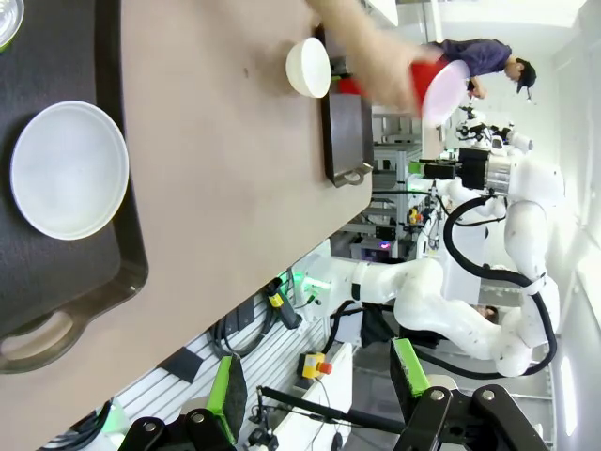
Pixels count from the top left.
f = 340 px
From the viewpoint of this photo, the spot at pixel 109,347 is 32.4 cm away.
The spot at pixel 63,303 lies at roughly 27.0 cm from the camera.
Straight-line distance, the spot at pixel 279,11 to the spot at pixel 23,86: 46.1 cm.
From where the picture was taken, the spot at pixel 279,11 is about 52.2 cm away.
